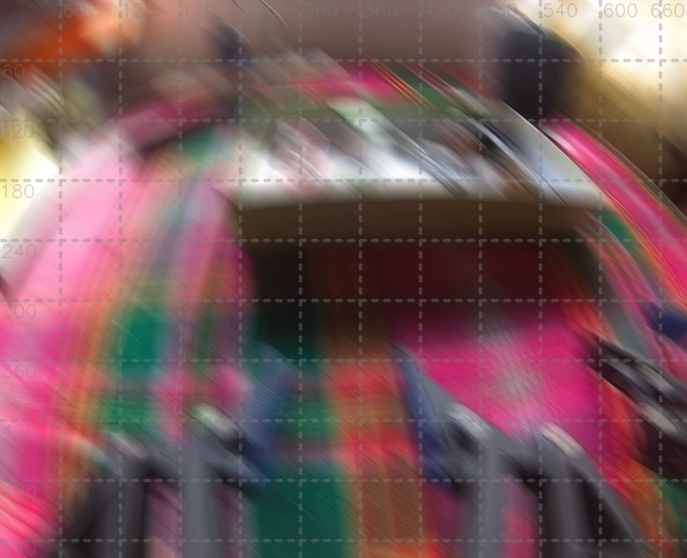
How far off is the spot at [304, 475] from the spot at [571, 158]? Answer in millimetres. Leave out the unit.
380
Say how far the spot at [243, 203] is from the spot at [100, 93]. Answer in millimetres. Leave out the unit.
494
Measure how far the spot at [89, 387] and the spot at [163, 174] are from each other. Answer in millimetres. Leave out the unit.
186
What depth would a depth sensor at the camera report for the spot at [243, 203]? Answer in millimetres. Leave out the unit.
141
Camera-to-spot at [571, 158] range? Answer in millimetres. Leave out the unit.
270
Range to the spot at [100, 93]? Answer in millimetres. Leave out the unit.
343
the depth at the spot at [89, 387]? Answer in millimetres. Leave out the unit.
113
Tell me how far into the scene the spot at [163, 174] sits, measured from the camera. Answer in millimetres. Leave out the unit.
229
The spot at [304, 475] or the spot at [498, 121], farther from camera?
spot at [498, 121]
